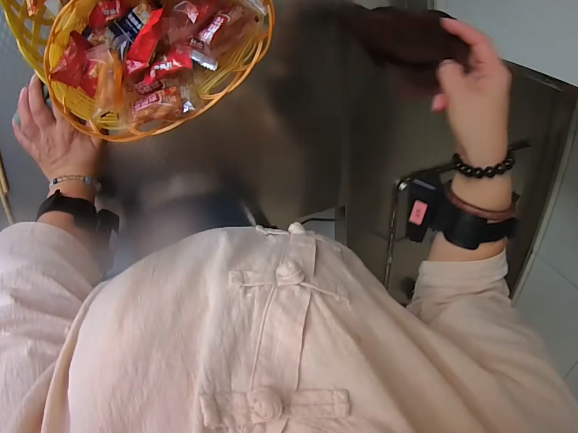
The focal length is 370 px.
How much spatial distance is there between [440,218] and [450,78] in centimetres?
13.3

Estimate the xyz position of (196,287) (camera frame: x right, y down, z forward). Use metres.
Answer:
(-0.059, 0.045, 0.228)

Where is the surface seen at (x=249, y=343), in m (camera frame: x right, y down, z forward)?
(-0.022, 0.069, 0.194)

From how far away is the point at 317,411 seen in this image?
6.60 inches

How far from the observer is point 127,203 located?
1.791 ft

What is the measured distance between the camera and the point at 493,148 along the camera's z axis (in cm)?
26.9

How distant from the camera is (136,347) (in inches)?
7.04

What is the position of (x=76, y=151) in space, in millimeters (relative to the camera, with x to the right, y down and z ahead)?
(-233, -68, 356)

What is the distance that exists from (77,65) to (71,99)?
0.033 m

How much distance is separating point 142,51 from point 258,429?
264 millimetres

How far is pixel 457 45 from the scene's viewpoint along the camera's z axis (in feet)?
0.910

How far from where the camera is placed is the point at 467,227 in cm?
31.2

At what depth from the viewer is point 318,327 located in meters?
0.203

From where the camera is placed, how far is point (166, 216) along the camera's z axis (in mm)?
570

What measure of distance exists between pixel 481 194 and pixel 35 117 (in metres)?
0.441

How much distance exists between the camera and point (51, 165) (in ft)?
1.171
